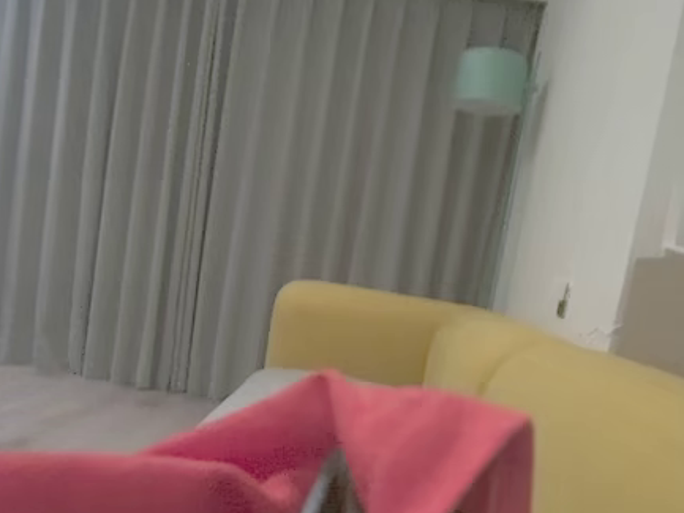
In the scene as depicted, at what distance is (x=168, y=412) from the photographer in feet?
10.84

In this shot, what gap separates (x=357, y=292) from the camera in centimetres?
296.5

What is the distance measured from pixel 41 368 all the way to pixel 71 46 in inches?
59.40

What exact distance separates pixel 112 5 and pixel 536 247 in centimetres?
228.9

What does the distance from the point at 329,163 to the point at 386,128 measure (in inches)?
12.21

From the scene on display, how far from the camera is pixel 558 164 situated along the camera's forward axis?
9.196 feet

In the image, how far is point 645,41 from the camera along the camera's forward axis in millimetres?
2087

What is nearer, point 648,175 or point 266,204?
point 648,175

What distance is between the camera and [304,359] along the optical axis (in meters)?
2.84

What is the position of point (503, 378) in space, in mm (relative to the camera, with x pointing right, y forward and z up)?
(317, 1504, -238)

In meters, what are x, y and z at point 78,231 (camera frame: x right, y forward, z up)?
(-1.251, 3.834, 0.107)

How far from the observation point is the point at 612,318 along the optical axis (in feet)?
6.07

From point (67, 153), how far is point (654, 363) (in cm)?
308.8

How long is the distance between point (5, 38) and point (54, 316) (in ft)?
4.23

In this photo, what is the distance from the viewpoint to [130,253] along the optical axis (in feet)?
12.50

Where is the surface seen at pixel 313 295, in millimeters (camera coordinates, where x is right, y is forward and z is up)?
(-104, 2897, -150)

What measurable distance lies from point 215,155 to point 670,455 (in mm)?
3314

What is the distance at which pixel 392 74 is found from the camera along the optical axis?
12.535 feet

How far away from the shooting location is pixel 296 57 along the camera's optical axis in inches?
150.84
